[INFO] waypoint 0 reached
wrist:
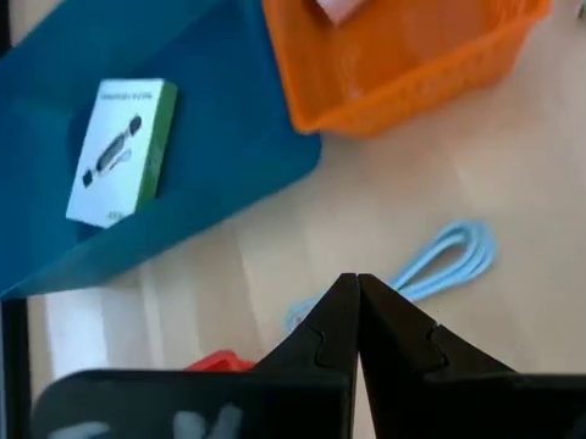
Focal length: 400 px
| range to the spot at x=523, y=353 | 6.6 inches. |
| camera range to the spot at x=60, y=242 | 12.9 inches. |
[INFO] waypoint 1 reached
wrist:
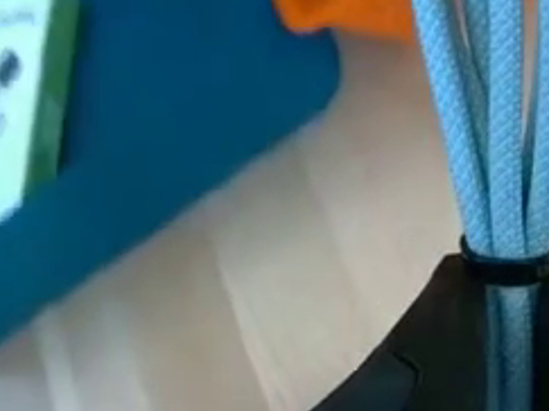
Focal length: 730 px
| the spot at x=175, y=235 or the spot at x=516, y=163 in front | The spot at x=516, y=163. |
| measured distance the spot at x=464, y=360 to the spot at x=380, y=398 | 0.4 inches. |
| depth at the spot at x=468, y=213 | 3.6 inches. |
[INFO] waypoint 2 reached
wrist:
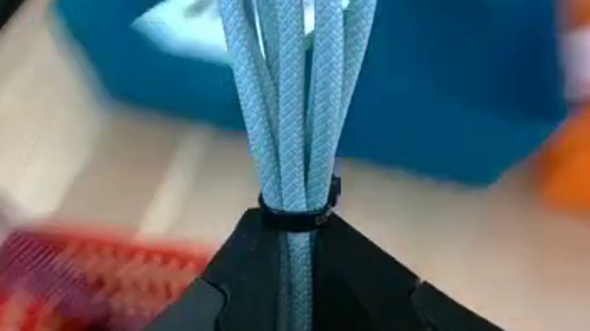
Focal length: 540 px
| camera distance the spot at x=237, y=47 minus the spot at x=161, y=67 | -6.9 inches. |
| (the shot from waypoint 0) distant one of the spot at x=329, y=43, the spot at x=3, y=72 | The spot at x=3, y=72. |
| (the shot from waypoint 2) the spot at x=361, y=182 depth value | 11.7 inches. |
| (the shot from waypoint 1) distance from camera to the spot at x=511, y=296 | 3.4 inches. |
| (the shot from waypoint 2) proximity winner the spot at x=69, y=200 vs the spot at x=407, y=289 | The spot at x=407, y=289. |
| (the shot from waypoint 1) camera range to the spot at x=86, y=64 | 13.1 inches. |
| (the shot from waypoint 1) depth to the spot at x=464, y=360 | 2.8 inches. |
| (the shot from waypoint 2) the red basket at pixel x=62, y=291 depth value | 7.7 inches. |
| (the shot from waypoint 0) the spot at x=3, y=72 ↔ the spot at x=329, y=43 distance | 10.3 inches. |
